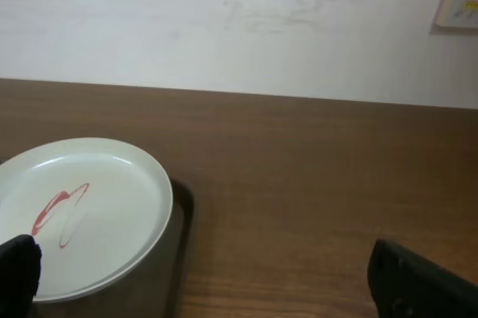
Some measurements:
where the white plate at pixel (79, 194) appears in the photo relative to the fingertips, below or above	above
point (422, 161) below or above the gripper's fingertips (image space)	above
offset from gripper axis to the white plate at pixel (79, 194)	left 12.6 centimeters / down 13.4 centimeters
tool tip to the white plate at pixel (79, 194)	28.4 centimeters
